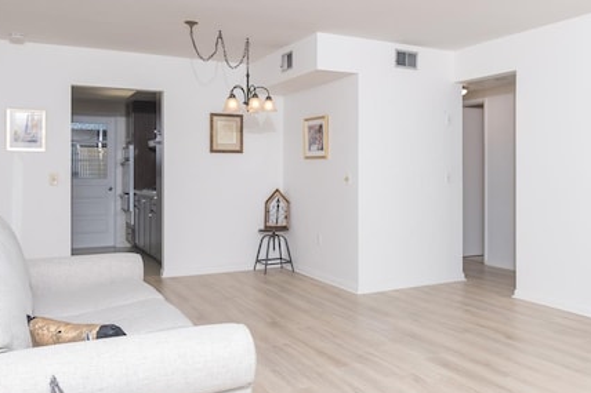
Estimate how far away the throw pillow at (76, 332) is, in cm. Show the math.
Opposite edges: (28, 327), (126, 335)
Actual size ~ 35.3 cm
Size in the image = sqrt((126 - 28)**2 + (335 - 327)**2) = 98 px
Focal length ~ 570 px
Depth = focal length * actual size / size in the image = 570 * 35.3 / 98 = 205.3 cm
